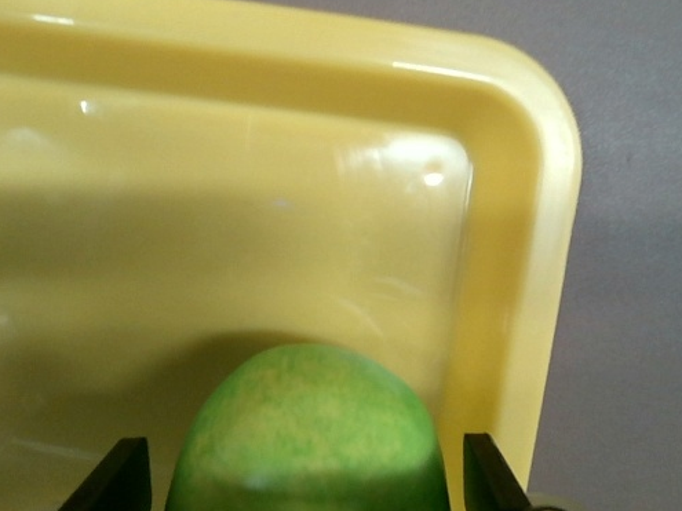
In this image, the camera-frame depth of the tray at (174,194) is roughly 174 millimeters.
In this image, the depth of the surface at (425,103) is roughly 160 millimeters.
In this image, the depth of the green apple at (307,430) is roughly 128 millimeters.
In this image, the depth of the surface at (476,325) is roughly 175 millimeters.
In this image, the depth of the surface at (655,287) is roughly 195 millimeters.
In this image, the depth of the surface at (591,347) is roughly 196 millimeters.
